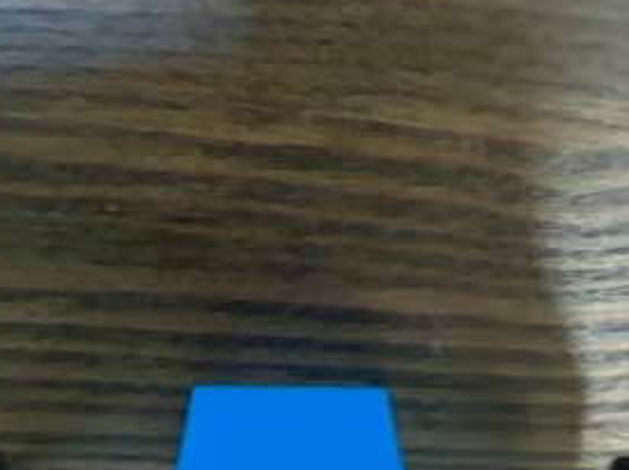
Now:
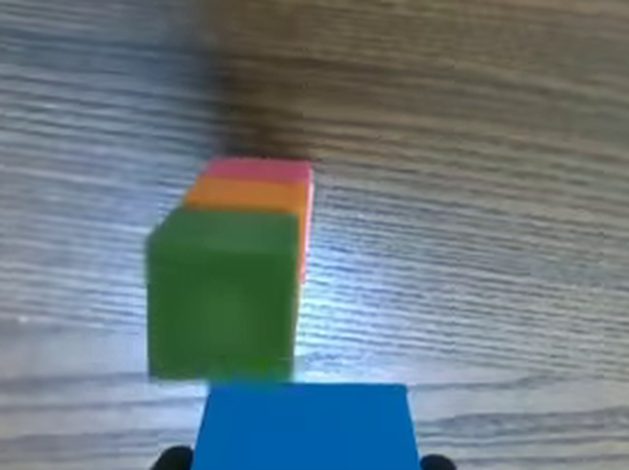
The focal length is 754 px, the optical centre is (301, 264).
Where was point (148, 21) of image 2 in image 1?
out of view
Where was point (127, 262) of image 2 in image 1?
out of view
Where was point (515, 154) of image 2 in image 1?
out of view
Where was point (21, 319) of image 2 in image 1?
out of view
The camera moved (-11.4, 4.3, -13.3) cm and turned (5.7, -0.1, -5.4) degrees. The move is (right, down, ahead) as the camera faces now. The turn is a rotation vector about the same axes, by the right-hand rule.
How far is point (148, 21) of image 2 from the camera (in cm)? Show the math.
In image 1: out of view, so can't triangulate
Estimated depth ~ 21.4 cm
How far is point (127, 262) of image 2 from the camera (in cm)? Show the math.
In image 1: out of view, so can't triangulate
Estimated depth ~ 23.4 cm
